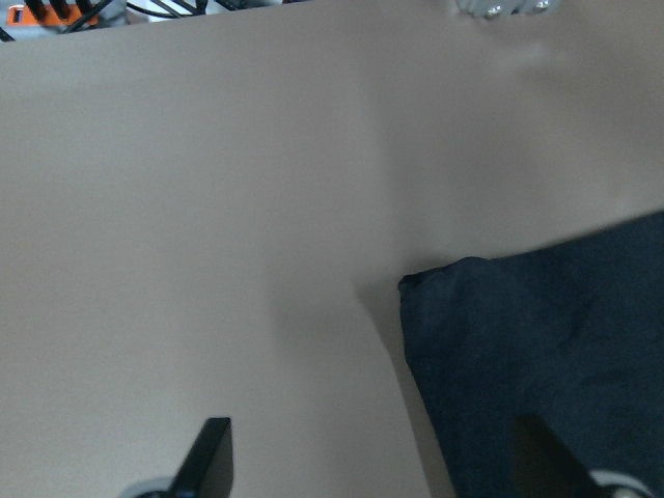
Prompt: Seen from the camera, which is farther off, point (x=494, y=344) or point (x=242, y=27)?
Response: Point (x=242, y=27)

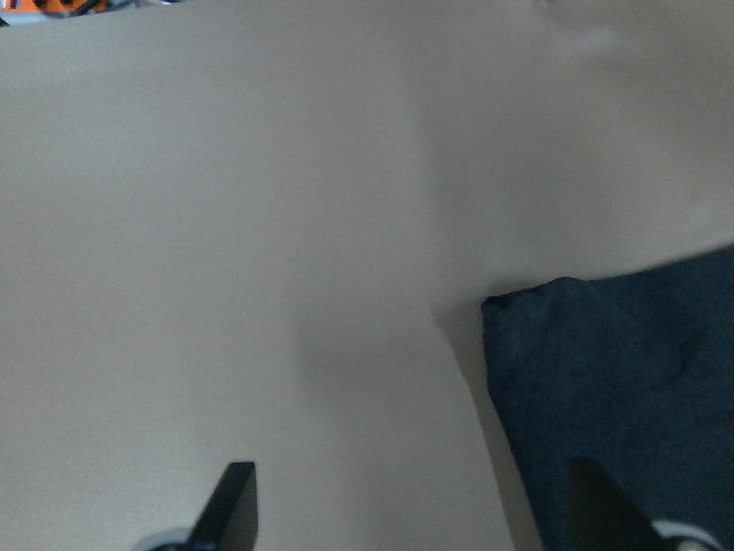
Prompt: Seen from the camera, which is farther off, point (x=533, y=45) or point (x=127, y=512)?
Response: Point (x=533, y=45)

